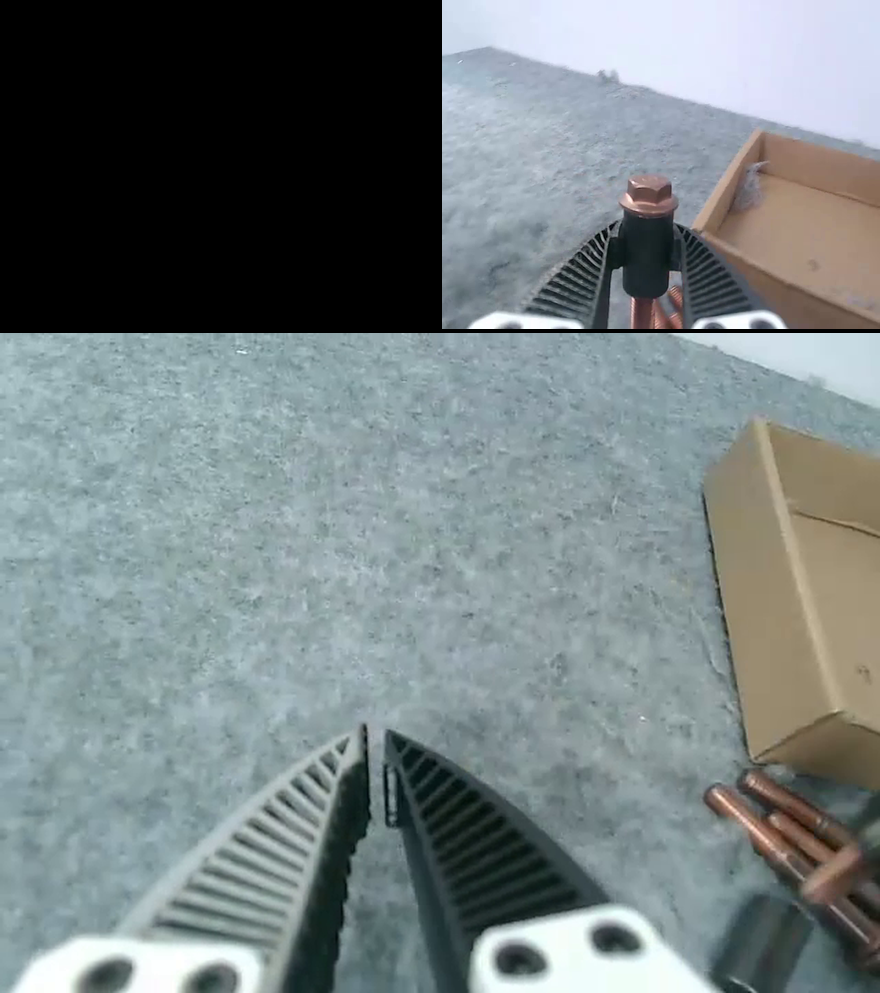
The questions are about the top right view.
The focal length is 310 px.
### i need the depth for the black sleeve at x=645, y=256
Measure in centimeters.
11.6 centimeters

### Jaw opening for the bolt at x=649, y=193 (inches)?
0.7 inches

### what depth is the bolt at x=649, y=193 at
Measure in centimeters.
11.0 centimeters

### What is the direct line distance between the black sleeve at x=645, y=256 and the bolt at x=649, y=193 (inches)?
1.0 inches

